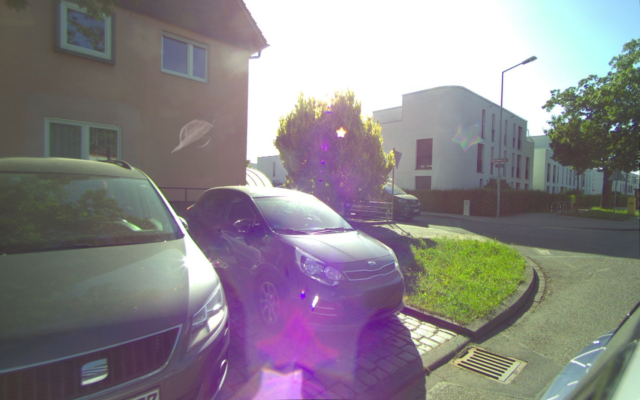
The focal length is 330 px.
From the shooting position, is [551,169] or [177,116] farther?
[551,169]

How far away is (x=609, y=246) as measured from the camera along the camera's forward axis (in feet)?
30.7

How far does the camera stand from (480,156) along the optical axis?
2740cm

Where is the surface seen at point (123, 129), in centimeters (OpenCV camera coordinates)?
(-576, -193, 991)

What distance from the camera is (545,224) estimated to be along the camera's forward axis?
15.4 meters

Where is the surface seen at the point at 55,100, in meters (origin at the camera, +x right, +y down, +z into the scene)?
(-6.92, -2.45, 8.80)

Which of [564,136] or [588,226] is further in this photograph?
[564,136]

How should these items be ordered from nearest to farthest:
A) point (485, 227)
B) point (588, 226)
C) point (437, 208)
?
1. point (485, 227)
2. point (588, 226)
3. point (437, 208)

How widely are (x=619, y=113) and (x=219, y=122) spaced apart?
102 ft

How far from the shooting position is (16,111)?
8286 millimetres

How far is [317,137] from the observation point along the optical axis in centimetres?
1153

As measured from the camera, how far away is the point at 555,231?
486 inches

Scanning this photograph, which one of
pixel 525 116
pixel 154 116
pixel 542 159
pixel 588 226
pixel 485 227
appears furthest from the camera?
pixel 542 159

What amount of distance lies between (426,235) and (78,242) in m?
9.27

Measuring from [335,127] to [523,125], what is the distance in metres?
32.1

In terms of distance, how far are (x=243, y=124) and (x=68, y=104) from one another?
5343mm

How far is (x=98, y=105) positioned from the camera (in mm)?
9460

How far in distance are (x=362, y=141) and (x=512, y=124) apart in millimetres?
26518

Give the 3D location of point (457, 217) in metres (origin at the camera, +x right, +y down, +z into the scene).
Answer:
(8.08, 1.16, 18.92)

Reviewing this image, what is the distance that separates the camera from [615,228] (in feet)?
45.9

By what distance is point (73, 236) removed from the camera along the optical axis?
2.29 m

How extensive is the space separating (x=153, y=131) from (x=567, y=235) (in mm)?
14239

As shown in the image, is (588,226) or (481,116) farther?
(481,116)
